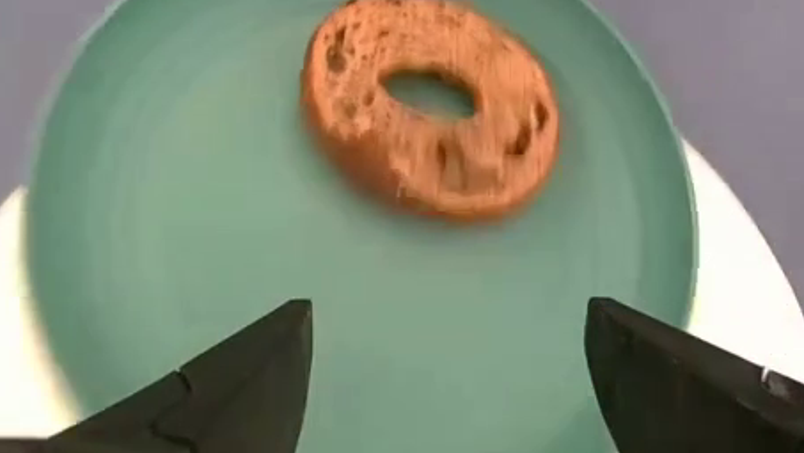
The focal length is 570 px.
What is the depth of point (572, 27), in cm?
24.2
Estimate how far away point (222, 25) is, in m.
0.23
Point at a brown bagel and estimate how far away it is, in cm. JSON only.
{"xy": [433, 103], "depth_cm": 23.9}
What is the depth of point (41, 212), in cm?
19.7
